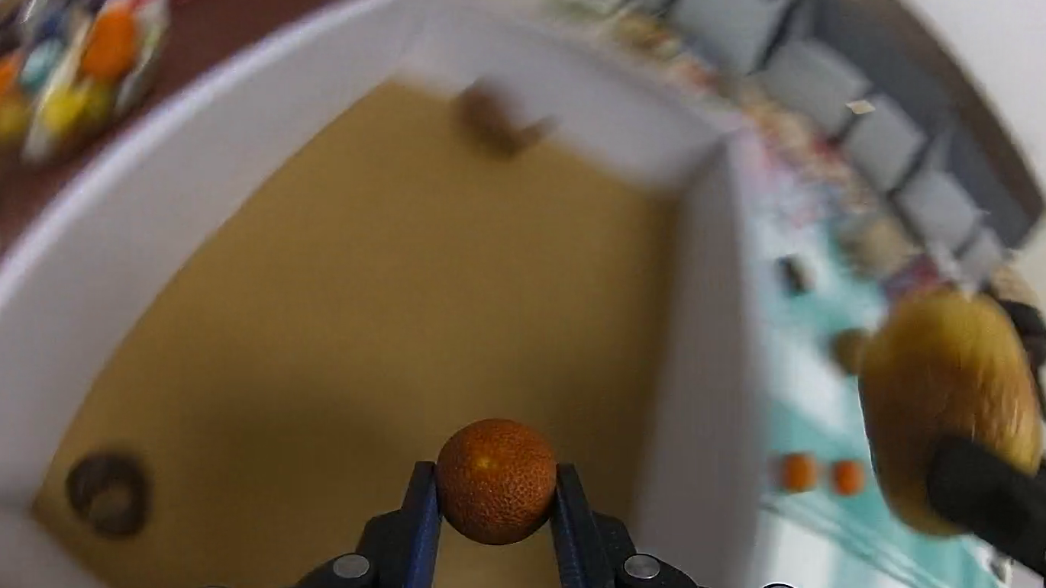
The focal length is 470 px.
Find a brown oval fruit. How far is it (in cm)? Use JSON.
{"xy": [495, 472], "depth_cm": 10.5}
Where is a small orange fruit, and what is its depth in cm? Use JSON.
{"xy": [796, 469], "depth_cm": 28.0}
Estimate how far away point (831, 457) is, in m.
0.32
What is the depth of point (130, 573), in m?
0.15
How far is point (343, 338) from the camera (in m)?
0.24
